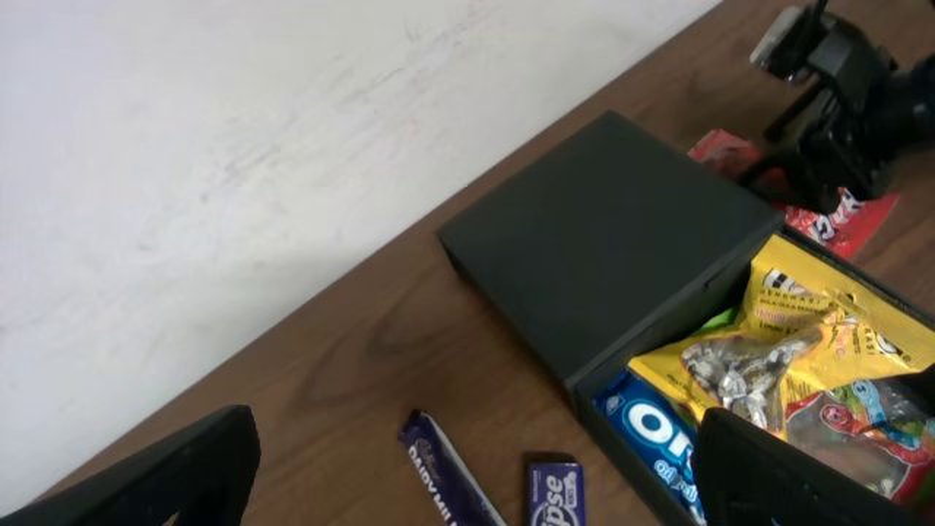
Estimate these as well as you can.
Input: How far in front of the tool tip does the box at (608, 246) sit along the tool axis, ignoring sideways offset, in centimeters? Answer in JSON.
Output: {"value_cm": 26.1}
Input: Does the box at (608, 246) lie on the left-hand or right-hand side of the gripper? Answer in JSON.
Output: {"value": "right"}
